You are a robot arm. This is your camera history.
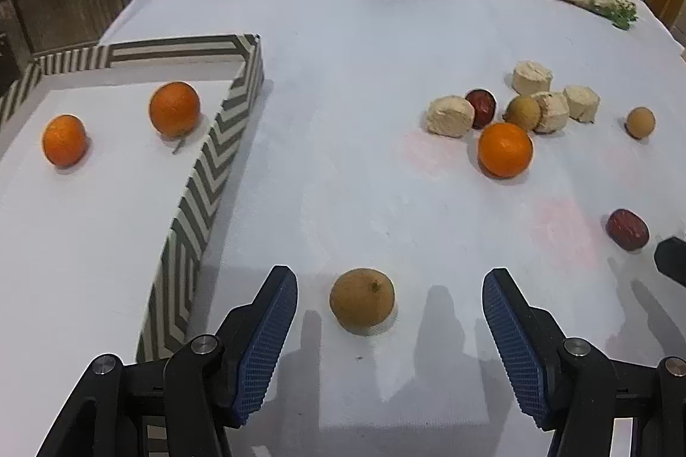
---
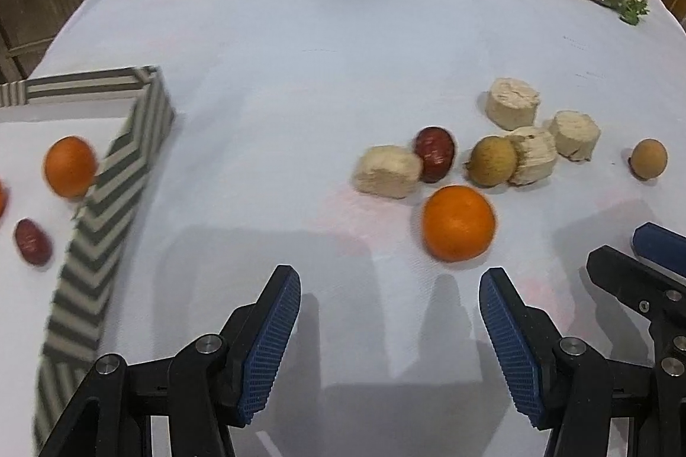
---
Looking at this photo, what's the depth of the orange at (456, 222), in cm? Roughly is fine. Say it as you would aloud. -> fourteen centimetres
